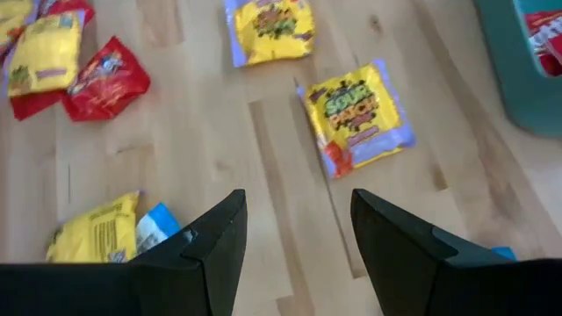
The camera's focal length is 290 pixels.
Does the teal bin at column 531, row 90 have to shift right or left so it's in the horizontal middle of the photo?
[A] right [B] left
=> B
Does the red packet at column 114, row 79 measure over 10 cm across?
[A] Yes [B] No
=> B
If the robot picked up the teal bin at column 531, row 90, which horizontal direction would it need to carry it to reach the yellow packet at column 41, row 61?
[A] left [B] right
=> A
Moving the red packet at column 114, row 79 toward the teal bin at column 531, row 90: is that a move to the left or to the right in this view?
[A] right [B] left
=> A
